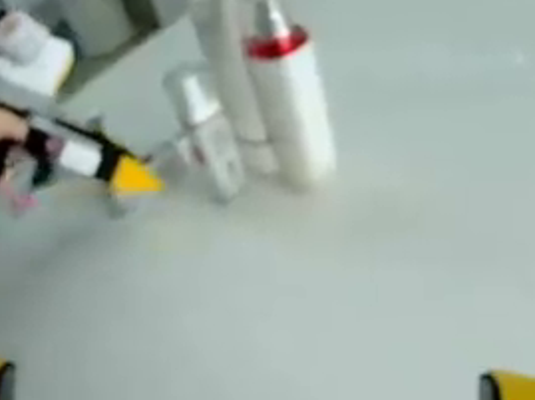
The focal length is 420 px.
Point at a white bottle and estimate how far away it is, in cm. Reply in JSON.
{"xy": [285, 78], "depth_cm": 28.7}
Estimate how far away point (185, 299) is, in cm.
29.3
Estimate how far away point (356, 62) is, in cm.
51.4
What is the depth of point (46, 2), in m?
3.938
